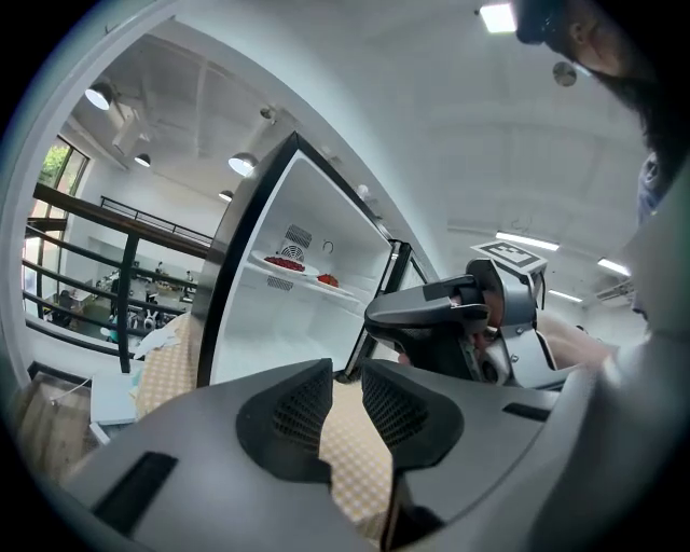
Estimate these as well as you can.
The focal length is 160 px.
Operator: Distance of the surface at (463,189) from the lens in millimeters? A rough figure will do. Return JSON.
Robot: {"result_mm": 2554}
Operator: Distance of the surface at (377,128) from the lens in millimeters? A rough figure will do. Return JSON.
Robot: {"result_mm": 1373}
Operator: Distance of the surface at (454,312) from the lens in millimeters? A rough figure will do. Return JSON.
Robot: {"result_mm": 122}
Operator: Distance of the surface at (291,146) from the lens in millimeters? A rough figure will do. Return JSON.
Robot: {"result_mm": 204}
Operator: Distance of the surface at (302,161) from the lens in millimeters? A rough figure will do. Return JSON.
Robot: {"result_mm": 231}
Operator: Distance of the surface at (248,249) from the lens in millimeters? A rough figure will do. Return JSON.
Robot: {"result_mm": 210}
